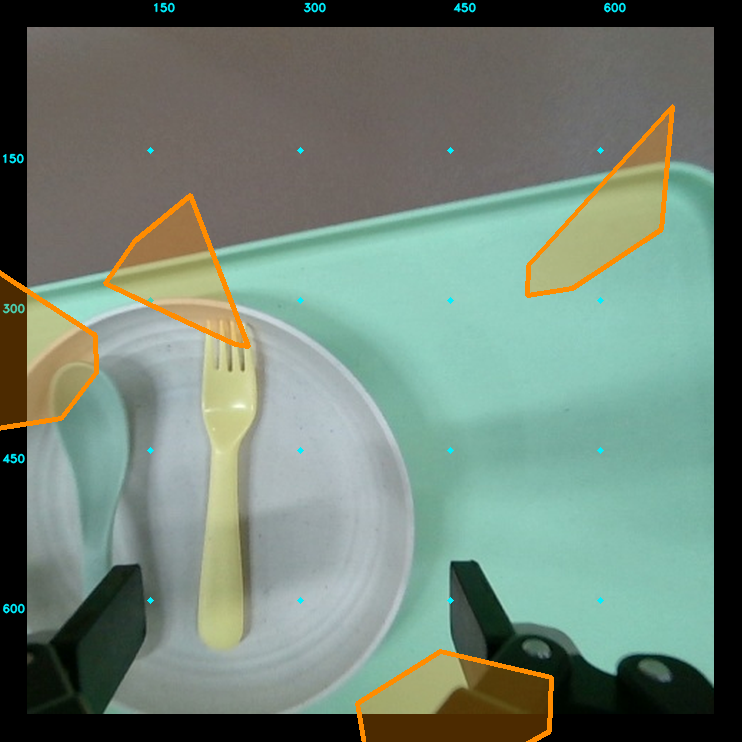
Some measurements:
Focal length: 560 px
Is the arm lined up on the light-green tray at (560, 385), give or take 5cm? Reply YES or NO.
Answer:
NO
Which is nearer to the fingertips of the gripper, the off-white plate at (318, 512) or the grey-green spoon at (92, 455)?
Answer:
the off-white plate
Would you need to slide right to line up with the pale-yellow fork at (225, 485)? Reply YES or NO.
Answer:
NO
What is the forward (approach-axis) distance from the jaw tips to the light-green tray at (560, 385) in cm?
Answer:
approx. 9.0cm
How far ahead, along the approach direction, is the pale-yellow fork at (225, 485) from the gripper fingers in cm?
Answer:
approx. 10.1cm
